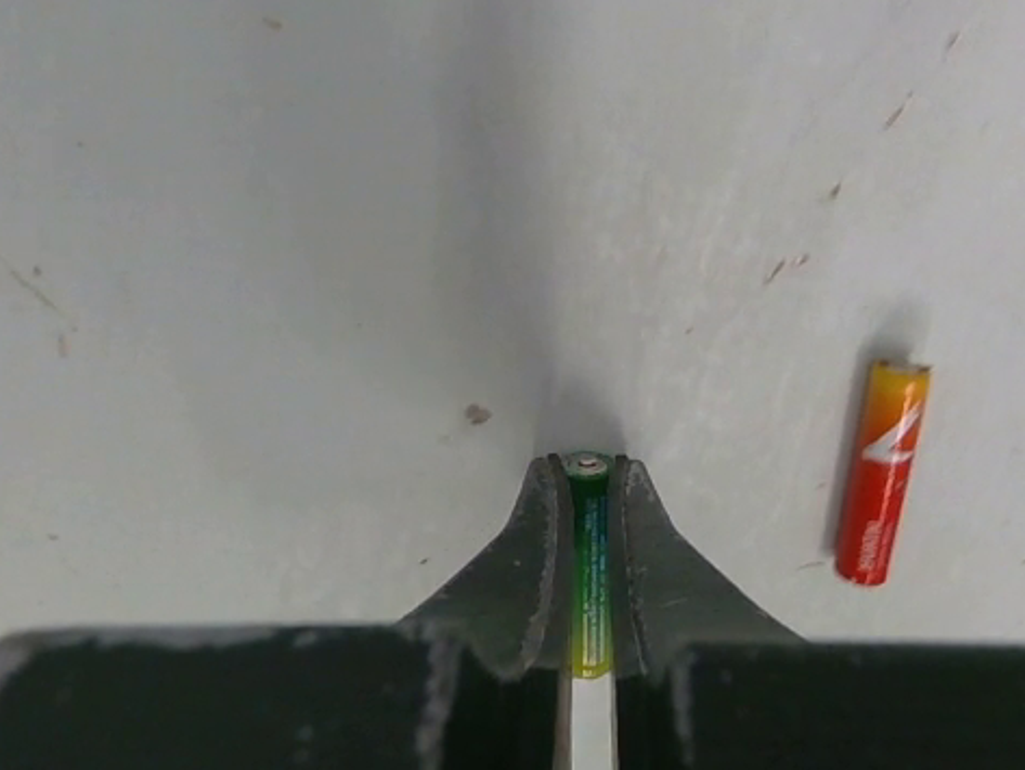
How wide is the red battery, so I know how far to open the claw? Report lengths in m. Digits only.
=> 0.01
